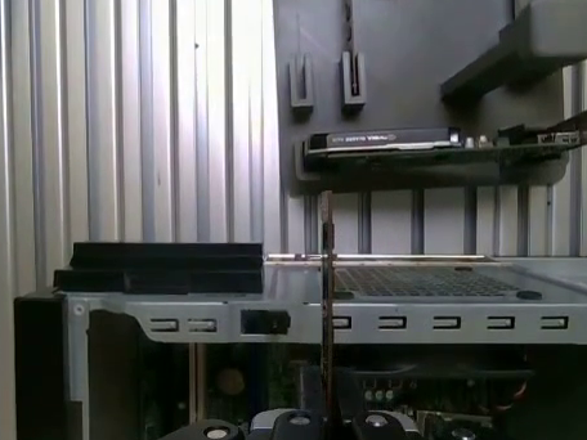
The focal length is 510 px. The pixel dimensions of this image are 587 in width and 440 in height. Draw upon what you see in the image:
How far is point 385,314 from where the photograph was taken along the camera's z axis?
7.96 inches

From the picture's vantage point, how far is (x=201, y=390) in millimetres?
353

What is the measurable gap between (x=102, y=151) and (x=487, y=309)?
282mm

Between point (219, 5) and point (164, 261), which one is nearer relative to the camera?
point (164, 261)

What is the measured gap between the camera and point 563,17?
0.745 feet

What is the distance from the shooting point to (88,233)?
0.37 metres

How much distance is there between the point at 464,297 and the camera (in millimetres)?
215

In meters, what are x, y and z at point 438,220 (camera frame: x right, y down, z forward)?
(0.106, 0.001, 0.373)

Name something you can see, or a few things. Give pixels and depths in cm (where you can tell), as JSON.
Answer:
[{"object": "green expansion card", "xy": [393, 143], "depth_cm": 29.2}, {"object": "ram", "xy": [325, 284]}]

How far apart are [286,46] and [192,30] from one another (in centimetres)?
6.8

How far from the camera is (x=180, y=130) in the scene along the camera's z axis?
14.38 inches

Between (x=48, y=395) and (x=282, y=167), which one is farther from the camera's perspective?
(x=282, y=167)

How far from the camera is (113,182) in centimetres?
36.6

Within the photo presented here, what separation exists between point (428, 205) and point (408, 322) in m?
0.18

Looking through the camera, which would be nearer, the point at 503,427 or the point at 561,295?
the point at 561,295

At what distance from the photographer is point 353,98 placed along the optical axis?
1.121ft

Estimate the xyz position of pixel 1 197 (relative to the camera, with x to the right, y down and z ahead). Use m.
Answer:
(-0.211, -0.016, 0.365)

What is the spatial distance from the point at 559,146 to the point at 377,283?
0.14 meters
